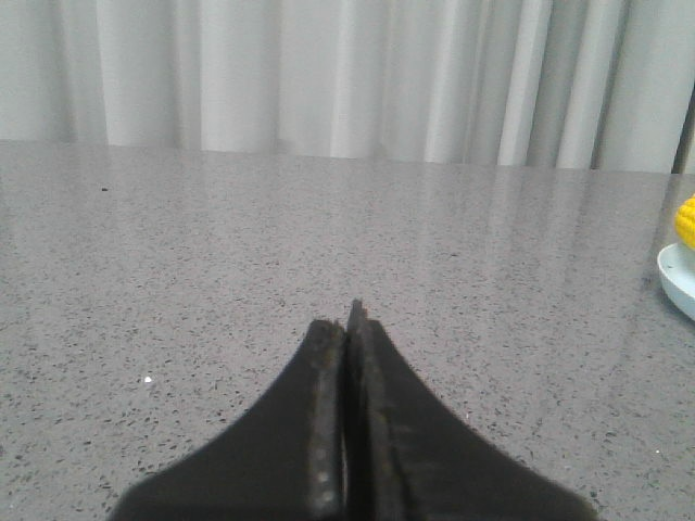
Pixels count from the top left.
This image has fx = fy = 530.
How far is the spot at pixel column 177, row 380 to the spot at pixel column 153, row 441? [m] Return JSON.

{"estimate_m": 0.041}

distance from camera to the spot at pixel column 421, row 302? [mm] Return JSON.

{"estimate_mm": 349}

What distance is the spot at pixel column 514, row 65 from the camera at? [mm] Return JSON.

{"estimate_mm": 707}

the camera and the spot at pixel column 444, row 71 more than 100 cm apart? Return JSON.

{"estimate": false}

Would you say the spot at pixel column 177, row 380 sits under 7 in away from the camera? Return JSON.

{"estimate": false}

